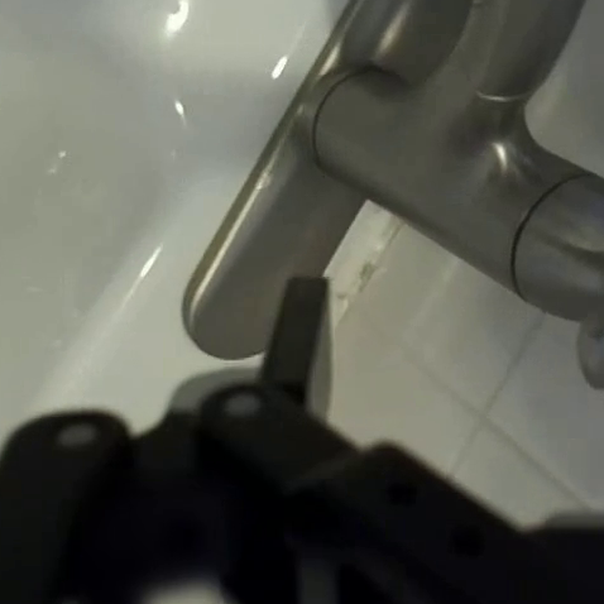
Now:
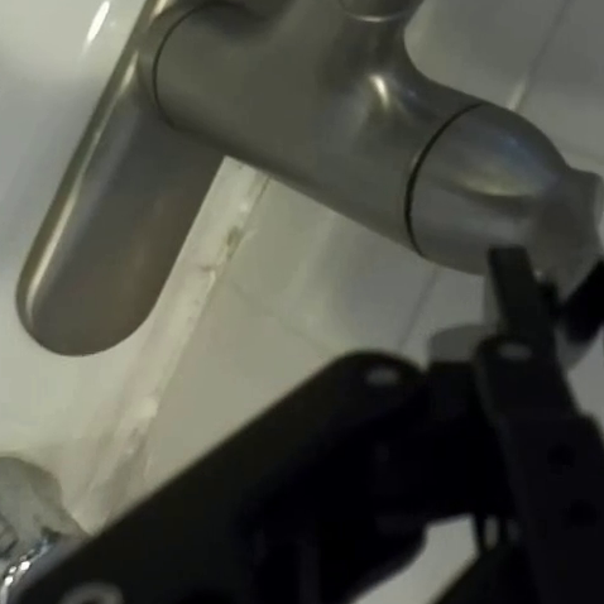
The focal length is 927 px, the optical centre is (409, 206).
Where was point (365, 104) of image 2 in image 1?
[487, 165]
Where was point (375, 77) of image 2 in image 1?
[497, 144]
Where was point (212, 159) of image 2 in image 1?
[355, 201]
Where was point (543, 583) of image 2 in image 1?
on the gripper
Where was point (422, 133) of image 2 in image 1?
[531, 194]
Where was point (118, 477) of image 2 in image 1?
hidden
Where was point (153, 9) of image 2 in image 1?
[319, 70]
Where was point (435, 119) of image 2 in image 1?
[543, 184]
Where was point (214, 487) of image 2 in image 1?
on the gripper
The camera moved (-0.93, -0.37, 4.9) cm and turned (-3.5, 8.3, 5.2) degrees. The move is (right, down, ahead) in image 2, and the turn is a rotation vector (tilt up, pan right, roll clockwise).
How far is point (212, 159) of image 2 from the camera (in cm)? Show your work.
Same point in image 1: (355, 201)
Lens distortion: small
With the camera's turn undone = (355, 201) rotated by (3.5, -8.3, -5.2) degrees = (215, 155)
Disparity in y = 155 - 159 = -4 px, too small to triangulate
Estimated depth ≈ 39.3 cm
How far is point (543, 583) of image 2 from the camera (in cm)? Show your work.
Same point in image 1: it moves with the camera, so can't triangulate
Estimated depth ≈ 7.6 cm
